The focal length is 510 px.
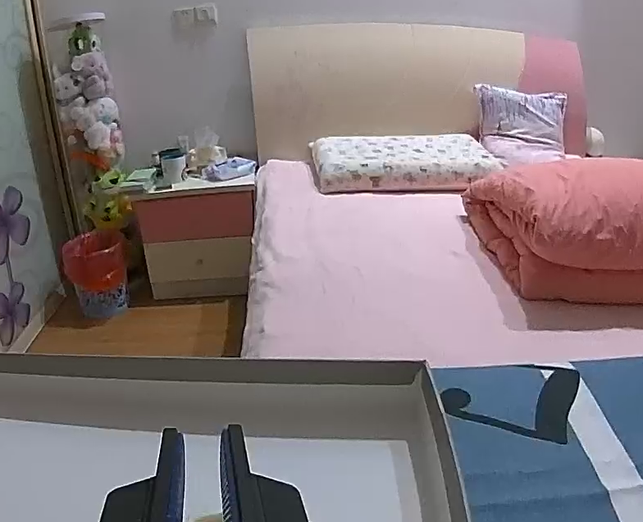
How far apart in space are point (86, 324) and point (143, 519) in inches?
75.68

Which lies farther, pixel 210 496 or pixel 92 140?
pixel 92 140

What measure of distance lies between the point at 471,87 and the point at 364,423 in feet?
6.50

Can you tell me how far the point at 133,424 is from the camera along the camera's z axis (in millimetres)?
258

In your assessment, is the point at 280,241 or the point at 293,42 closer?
the point at 280,241

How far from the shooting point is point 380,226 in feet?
4.61

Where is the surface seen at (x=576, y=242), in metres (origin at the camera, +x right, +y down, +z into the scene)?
(0.527, -0.050, 0.943)

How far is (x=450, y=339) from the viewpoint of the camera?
91.2 centimetres

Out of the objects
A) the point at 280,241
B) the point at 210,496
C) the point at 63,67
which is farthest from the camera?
the point at 63,67

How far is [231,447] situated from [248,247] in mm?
1781

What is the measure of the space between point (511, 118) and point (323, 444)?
6.423 feet

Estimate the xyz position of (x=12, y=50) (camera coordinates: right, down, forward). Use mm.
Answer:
(-1138, -871, 1588)

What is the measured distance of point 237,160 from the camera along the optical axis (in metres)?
1.96

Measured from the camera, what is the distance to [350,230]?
137.2 cm

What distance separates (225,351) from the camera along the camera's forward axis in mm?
1634

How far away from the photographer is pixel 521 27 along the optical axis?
1.94m

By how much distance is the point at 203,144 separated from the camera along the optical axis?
1.96 meters
